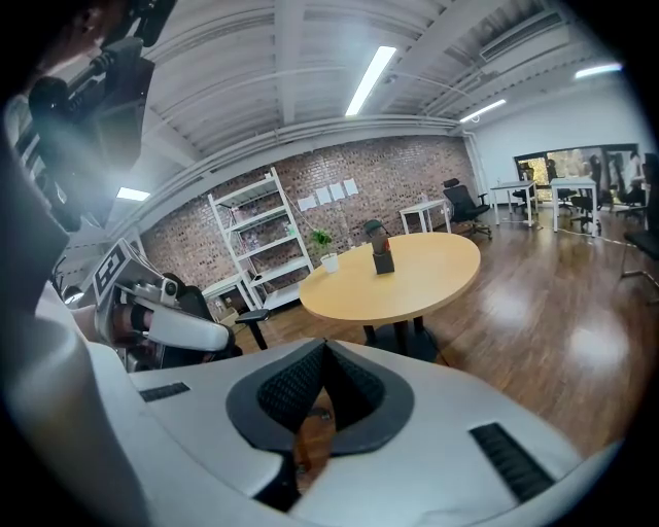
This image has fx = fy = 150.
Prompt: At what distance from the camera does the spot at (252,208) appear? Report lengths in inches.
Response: The depth is 94.3 in.

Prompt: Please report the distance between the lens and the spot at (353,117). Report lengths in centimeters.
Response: That's 198.7 cm.

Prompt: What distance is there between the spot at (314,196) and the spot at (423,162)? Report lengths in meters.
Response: Straight line: 2.682 m.

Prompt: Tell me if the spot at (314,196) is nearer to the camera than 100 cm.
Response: no

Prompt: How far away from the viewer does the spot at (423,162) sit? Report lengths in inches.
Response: 111.7 in from the camera.

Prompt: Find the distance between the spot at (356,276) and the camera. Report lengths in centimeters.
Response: Roughly 76.1 cm from the viewpoint.

